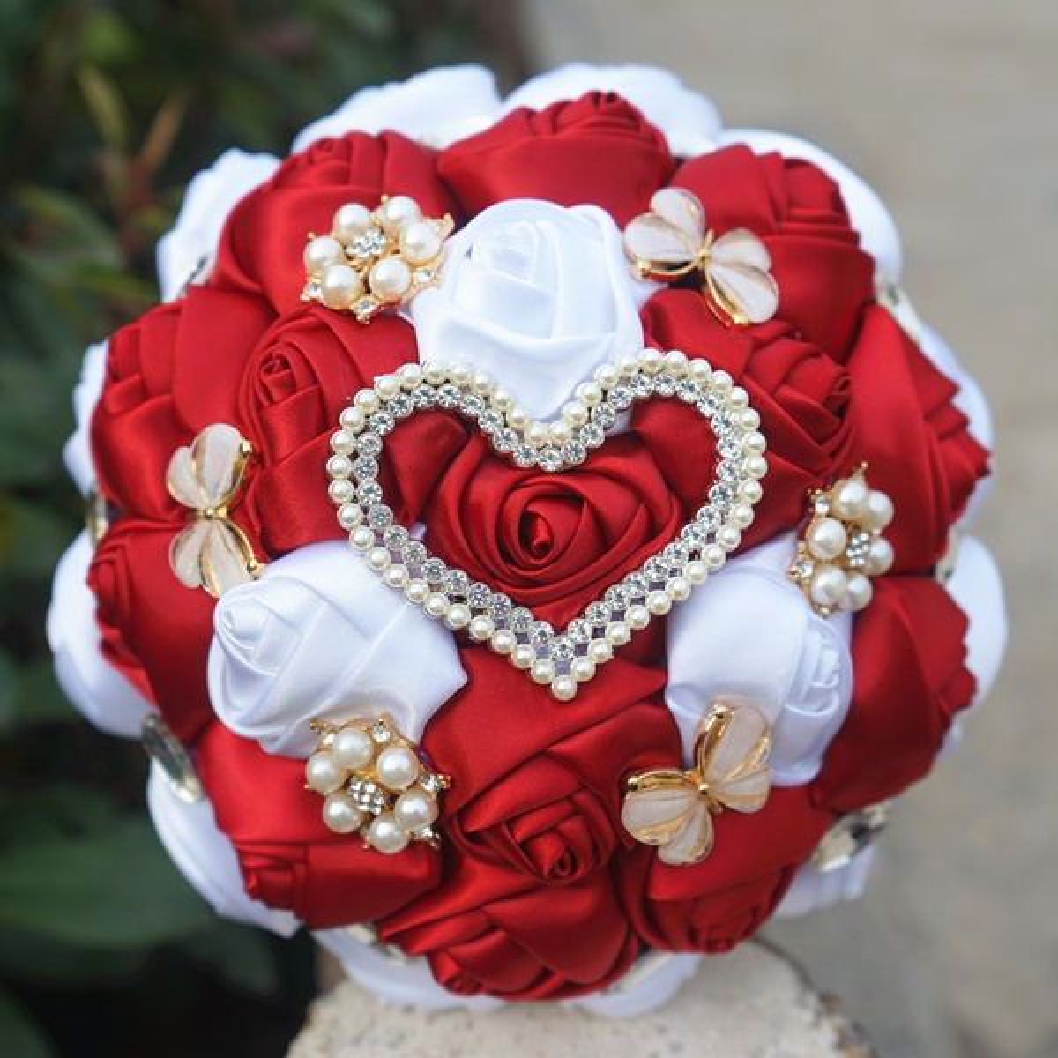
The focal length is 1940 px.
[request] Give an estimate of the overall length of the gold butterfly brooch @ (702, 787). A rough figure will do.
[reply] 38 mm
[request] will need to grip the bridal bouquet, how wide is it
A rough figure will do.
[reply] 213 mm
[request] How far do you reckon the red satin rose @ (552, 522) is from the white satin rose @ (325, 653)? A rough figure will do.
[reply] 56 mm
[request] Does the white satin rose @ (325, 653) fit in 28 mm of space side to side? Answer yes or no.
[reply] No
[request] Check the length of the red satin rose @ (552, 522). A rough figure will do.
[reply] 55 mm
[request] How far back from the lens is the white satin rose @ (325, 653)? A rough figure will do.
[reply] 415 mm
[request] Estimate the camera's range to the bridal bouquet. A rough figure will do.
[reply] 415 mm
